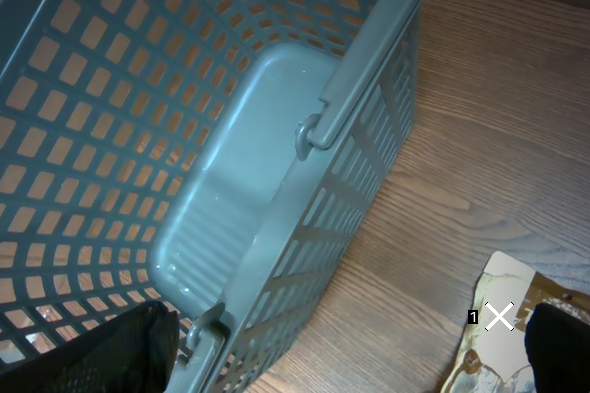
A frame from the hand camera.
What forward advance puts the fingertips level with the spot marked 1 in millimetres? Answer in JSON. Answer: {"answer_mm": 187}
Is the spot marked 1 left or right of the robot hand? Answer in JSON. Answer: {"answer": "right"}
